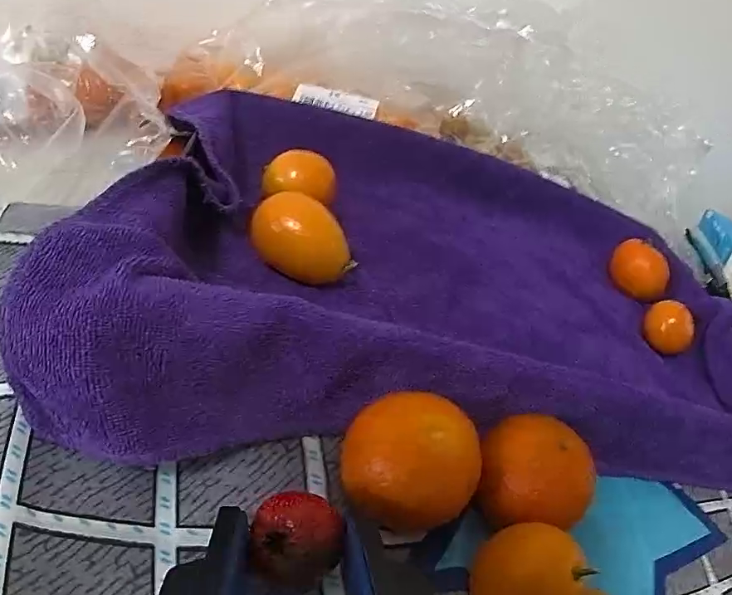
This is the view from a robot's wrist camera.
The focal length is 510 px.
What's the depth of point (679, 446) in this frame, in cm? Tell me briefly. 17.6 cm or so.
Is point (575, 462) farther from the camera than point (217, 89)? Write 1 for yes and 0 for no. 0
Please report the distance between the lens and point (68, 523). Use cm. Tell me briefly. 10.0 cm or so.
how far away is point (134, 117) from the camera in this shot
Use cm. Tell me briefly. Somewhere near 21.9 cm.
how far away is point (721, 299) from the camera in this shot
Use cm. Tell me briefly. The camera is 27.7 cm from point (721, 299).
